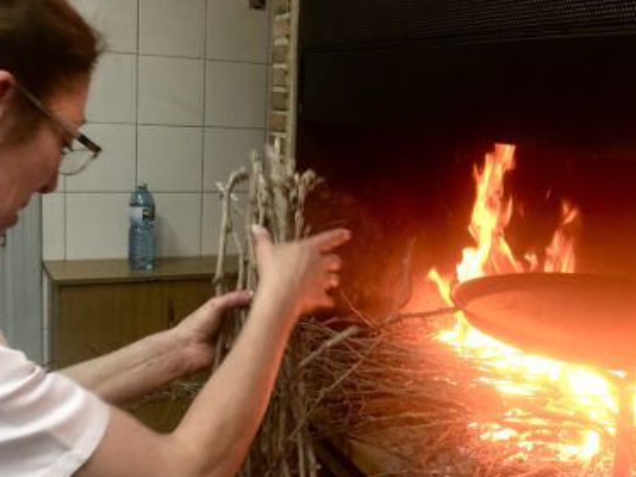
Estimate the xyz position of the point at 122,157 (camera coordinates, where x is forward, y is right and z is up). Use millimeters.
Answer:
(3100, -713, 298)

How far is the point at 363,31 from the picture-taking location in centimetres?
197

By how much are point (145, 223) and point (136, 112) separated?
16.3 inches

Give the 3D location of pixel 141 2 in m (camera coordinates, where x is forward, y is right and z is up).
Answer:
(3.04, -0.63, 0.85)

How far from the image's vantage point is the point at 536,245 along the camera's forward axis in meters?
2.17

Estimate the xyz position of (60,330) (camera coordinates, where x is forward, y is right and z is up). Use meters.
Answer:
(2.80, -0.85, -0.30)

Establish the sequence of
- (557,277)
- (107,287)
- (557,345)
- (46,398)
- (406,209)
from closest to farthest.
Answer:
1. (46,398)
2. (557,345)
3. (557,277)
4. (406,209)
5. (107,287)

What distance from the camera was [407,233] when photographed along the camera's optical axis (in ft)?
7.60

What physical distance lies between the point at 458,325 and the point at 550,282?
38 centimetres

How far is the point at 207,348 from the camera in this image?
1.24 metres

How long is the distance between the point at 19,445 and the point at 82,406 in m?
0.07

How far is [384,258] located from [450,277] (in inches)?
7.5

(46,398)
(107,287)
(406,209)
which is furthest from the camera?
(107,287)

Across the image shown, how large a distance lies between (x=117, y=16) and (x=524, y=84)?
1958 mm

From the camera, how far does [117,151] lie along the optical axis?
10.1ft

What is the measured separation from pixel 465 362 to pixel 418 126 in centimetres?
51

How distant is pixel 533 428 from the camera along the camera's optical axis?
1.49 meters

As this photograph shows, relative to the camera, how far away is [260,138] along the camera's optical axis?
3.31m

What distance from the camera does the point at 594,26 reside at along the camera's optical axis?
131cm

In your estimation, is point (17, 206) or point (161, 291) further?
point (161, 291)

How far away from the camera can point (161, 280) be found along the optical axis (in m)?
2.91

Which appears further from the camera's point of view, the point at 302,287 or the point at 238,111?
the point at 238,111

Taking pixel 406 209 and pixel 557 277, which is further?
pixel 406 209
